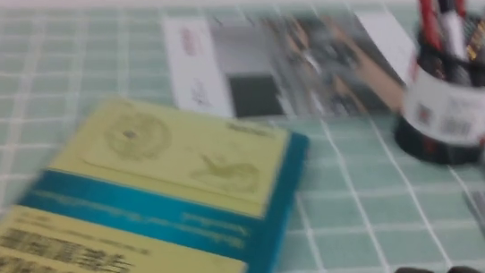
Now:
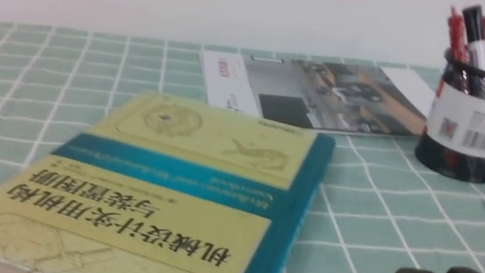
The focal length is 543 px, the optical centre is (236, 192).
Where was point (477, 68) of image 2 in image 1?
[451, 53]
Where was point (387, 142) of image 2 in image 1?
[364, 123]
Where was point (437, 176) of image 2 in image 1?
[416, 165]
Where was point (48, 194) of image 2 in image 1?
[18, 261]
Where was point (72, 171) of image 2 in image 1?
[39, 226]
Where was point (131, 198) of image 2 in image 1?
[103, 254]
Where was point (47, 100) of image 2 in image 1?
[6, 117]
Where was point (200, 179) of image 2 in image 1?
[172, 217]
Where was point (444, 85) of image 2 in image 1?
[418, 69]
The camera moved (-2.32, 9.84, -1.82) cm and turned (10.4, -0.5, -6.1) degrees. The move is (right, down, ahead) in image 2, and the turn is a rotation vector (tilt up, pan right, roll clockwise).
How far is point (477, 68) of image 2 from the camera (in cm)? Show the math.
In image 1: (451, 53)
Lens distortion: small
With the camera's turn undone = (451, 53) rotated by (-10.4, 0.5, 6.1) degrees = (459, 177)
Disparity in y = 177 - 68 = 109 px
Pixels from centre = 177 - 192 = -15 px
Depth = (focal length · move down - pixels from centre · move ahead) / disparity = (543 · 9.84 - (-15) · (-1.82)) / 109 = (5343.12 - 27.3) / 109 = 5315.82 / 109 = 48.8 cm
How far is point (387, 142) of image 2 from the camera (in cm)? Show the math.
In image 1: (364, 123)
Lens distortion: small
With the camera's turn undone = (364, 123) rotated by (-10.4, 0.5, 6.1) degrees = (370, 236)
Disparity in y = 236 - 142 = 94 px
Pixels from centre = 236 - 192 = 44 px
Depth = (focal length · move down - pixels from centre · move ahead) / disparity = (543 · 9.84 - 44 · (-1.82)) / 94 = (5343.12 - (-80.08)) / 94 = 5423.2 / 94 = 57.7 cm
